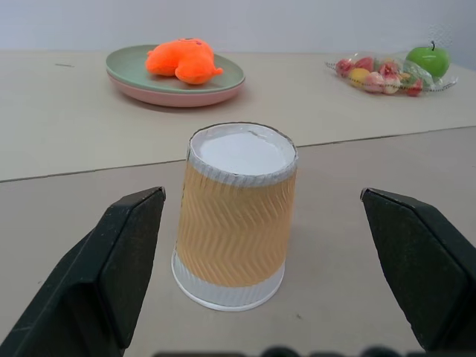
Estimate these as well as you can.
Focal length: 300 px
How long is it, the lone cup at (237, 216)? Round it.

4 in

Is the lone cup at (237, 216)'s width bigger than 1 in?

Yes

